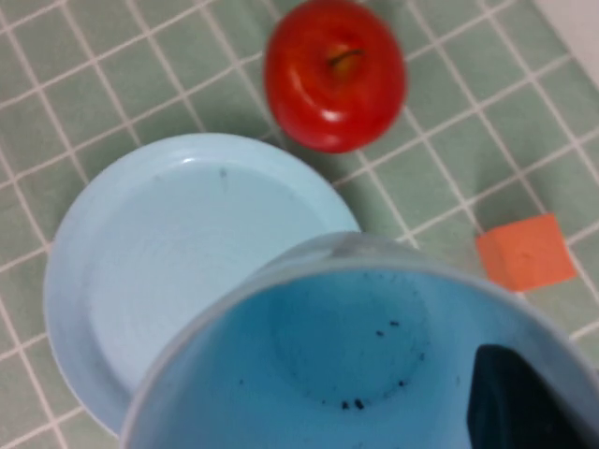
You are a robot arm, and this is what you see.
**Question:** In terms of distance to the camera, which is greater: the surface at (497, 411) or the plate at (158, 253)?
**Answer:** plate at (158, 253)

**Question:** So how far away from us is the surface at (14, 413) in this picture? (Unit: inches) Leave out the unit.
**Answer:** 13.3

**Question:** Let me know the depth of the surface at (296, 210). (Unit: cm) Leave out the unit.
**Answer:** 34.9

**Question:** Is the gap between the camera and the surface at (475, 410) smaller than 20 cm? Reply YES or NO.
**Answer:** YES

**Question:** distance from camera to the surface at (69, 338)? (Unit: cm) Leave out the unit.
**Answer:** 33.2

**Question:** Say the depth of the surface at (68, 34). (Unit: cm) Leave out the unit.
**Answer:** 38.1

